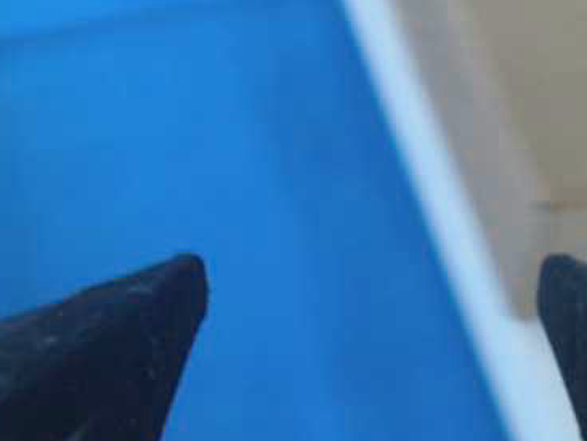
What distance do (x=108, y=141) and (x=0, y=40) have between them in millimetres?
80

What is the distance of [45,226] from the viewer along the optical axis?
0.445 m

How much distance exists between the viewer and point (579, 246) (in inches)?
13.37

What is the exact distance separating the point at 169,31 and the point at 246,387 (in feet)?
0.604

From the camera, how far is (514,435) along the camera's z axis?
390 millimetres

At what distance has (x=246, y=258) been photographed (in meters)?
0.435

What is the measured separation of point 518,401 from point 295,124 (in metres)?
0.160

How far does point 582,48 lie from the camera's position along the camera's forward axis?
34.9 cm

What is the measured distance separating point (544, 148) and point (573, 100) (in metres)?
0.022

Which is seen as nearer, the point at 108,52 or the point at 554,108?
the point at 554,108

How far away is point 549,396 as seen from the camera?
392 mm

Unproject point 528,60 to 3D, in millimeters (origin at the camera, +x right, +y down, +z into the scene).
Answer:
(79, -54, 347)

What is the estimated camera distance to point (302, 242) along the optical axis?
17.24 inches

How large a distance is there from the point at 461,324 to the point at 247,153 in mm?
122

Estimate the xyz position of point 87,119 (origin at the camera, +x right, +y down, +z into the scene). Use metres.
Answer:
(-0.092, -0.045, 0.473)

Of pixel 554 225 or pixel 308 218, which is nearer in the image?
pixel 554 225

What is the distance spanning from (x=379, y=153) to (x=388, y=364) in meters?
0.101

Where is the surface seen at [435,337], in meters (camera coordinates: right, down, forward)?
(0.057, 0.047, 0.413)

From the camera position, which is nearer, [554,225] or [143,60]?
[554,225]

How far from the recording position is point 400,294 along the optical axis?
1.390 feet

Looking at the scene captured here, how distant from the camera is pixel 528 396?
394 millimetres
